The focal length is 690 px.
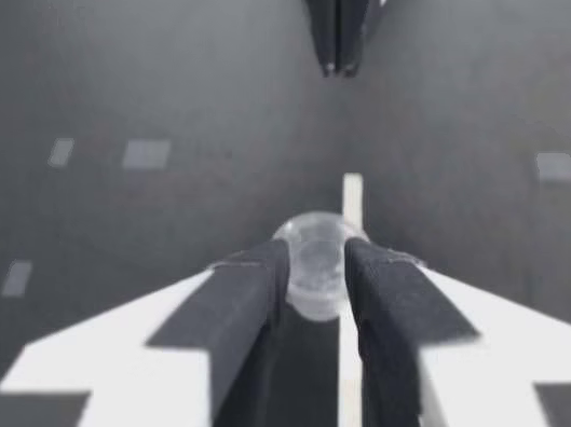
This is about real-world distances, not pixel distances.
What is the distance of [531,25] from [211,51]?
0.202 m

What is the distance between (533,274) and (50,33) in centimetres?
32.8

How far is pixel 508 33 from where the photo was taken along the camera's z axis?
0.424 m

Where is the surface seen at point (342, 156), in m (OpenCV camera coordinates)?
(0.031, -0.030, 0.369)

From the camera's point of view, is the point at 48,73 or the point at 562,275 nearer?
the point at 562,275

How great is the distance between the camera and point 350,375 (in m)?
0.292

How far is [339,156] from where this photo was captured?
1.211 feet

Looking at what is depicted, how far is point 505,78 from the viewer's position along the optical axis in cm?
40.0

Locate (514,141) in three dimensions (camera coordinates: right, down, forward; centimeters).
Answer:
(12.4, -3.9, 36.9)

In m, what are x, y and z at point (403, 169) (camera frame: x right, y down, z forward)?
(0.062, -0.023, 0.362)

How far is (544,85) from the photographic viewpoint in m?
0.395

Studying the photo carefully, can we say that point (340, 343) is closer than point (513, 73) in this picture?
Yes

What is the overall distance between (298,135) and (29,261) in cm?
15.2

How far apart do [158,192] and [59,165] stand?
0.192 feet

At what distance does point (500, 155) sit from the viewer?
36.4 centimetres

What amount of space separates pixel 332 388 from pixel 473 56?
0.755ft

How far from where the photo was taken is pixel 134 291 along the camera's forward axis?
325 millimetres

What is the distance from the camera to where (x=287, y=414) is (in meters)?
0.283

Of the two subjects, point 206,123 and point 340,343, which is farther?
point 206,123

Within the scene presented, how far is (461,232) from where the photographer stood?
335 millimetres

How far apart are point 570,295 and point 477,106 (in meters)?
0.128
